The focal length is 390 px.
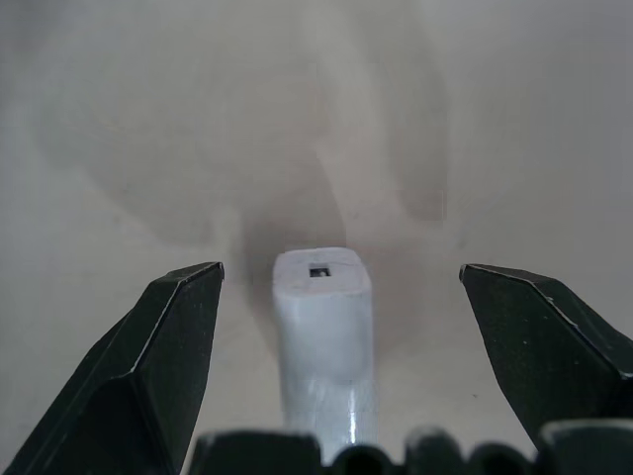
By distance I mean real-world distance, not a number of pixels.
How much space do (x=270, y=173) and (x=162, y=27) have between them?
0.046m

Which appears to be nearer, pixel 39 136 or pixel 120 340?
pixel 120 340

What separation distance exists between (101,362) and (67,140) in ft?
0.234

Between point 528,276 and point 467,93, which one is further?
point 467,93

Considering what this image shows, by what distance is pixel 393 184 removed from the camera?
0.371 ft

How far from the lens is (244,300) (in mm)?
118

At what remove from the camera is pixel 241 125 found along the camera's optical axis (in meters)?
0.106

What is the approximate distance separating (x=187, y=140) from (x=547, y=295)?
93 mm

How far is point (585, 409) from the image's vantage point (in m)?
0.063

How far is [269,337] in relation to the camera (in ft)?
0.393

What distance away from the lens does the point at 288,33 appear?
0.332ft

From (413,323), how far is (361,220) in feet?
0.112

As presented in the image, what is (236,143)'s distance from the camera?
0.108 metres

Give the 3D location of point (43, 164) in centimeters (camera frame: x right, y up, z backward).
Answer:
(-7.3, 2.0, -10.5)

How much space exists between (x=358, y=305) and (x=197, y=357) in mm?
37

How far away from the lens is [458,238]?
117mm

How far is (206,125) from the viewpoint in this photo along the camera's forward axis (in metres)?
0.106

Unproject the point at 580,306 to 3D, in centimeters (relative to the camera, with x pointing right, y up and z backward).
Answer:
(4.8, -1.3, -7.0)

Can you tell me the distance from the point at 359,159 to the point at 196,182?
1.83 inches

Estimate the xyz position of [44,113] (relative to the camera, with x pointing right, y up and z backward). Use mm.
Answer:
(-71, 33, -102)
